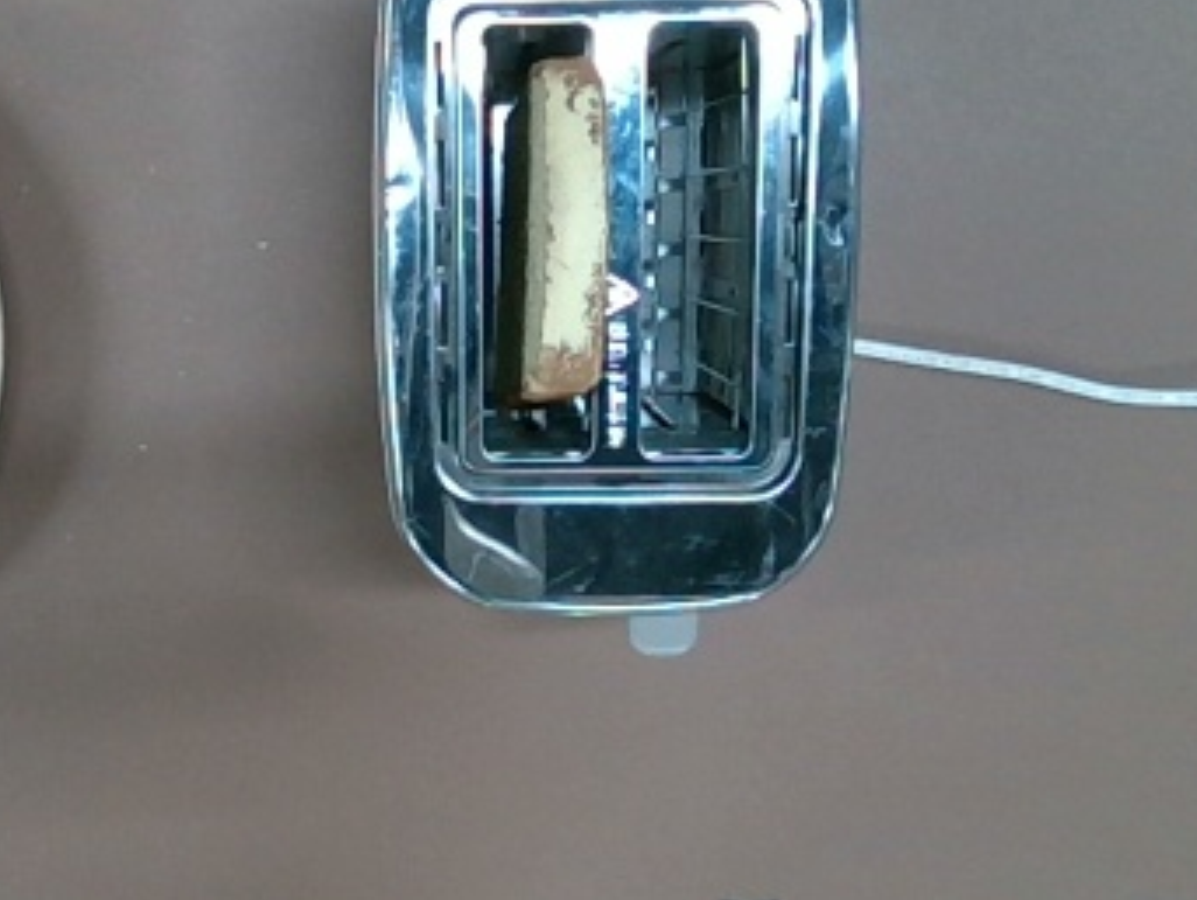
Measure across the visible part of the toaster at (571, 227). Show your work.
Physical span ≈ 15.6 cm
Endpoints: (376, 227), (859, 227)
Span in the image = 859 − 376 = 483 px
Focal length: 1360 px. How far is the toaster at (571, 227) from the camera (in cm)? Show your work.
Distance = focal length × physical span ÷ span in the image = 1360 × 15.6 ÷ 483 = 43.9 cm
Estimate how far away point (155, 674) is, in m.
0.655
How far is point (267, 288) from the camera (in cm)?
62.2
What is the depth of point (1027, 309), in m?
0.611
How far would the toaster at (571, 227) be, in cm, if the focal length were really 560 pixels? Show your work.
Distance = focal length × physical span ÷ span in the image = 560 × 15.6 ÷ 483 = 18.1 cm
